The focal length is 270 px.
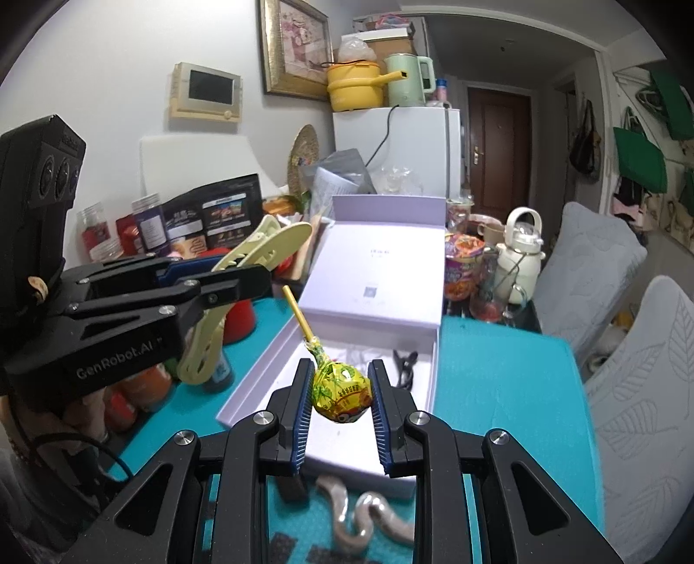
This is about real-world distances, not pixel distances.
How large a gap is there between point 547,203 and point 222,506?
3.640 m

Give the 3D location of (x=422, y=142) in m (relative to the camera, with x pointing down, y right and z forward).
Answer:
(-0.575, 0.303, 0.847)

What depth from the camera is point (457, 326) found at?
418 millimetres

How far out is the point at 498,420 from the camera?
0.267 metres

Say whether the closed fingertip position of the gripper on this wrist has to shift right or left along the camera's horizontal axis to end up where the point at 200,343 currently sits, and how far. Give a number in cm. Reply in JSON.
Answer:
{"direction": "left", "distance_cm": 7.2}

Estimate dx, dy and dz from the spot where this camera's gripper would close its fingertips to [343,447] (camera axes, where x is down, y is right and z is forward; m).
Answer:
(0.137, 0.001, 0.142)

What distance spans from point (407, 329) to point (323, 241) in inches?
10.43

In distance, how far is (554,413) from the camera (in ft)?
0.805

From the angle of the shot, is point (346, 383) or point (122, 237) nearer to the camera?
point (346, 383)

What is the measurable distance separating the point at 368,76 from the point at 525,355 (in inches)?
40.38

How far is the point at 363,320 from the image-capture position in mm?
388

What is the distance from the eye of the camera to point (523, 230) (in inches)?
16.55

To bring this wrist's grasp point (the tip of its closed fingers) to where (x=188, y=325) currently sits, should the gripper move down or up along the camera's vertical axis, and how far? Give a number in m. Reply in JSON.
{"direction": "up", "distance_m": 0.025}

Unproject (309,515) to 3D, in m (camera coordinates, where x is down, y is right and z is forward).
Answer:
(0.222, -0.033, 0.202)

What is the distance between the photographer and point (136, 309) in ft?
0.282

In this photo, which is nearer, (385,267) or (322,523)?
(322,523)

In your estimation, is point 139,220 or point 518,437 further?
point 139,220

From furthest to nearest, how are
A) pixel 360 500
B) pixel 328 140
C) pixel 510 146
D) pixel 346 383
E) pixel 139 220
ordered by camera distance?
1. pixel 510 146
2. pixel 328 140
3. pixel 139 220
4. pixel 360 500
5. pixel 346 383

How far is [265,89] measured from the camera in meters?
0.650

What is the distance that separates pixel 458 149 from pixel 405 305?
30.72 inches

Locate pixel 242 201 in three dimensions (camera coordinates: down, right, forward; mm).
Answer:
(-175, -185, 453)

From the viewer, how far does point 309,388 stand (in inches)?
3.85

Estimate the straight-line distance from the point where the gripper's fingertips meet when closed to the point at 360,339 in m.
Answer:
0.283

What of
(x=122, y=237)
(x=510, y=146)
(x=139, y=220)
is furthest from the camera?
(x=510, y=146)

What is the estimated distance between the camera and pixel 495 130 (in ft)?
8.677

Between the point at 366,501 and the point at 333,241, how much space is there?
0.424m

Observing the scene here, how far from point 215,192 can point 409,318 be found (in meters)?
0.407
